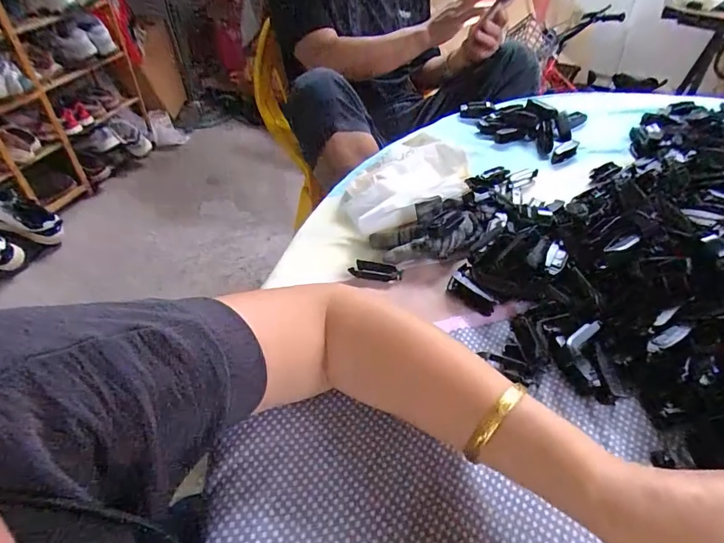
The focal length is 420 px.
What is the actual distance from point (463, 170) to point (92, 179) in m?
2.263

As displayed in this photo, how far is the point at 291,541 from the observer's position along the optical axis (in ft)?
0.847

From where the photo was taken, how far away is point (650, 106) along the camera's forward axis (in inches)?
26.98

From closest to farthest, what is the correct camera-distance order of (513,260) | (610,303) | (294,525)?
(294,525), (610,303), (513,260)

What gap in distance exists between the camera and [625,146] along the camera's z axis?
605 mm

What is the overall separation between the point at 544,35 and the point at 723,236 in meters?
1.927

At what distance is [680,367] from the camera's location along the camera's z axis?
306 mm

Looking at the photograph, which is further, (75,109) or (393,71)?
(75,109)

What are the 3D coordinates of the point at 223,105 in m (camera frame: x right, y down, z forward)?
(-0.868, -1.048, 2.671)

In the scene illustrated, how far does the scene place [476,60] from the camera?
1.014 meters

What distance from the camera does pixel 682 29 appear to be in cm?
163.1

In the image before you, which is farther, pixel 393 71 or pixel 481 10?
pixel 393 71

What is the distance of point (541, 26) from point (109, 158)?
218.6 cm

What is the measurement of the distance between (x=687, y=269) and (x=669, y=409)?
0.373 feet

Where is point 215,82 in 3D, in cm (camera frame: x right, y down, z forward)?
(-88.3, -114.3, 256.7)

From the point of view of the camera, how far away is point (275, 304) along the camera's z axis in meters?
0.305

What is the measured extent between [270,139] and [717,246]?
2.454 m

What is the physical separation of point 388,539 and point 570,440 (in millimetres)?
129

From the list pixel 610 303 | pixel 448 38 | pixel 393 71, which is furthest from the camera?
pixel 393 71

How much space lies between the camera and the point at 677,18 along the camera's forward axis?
5.146 feet

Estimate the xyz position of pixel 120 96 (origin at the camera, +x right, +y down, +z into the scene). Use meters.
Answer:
(-1.317, -0.957, 2.344)

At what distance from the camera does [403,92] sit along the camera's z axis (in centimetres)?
113.5

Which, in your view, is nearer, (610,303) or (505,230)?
(610,303)
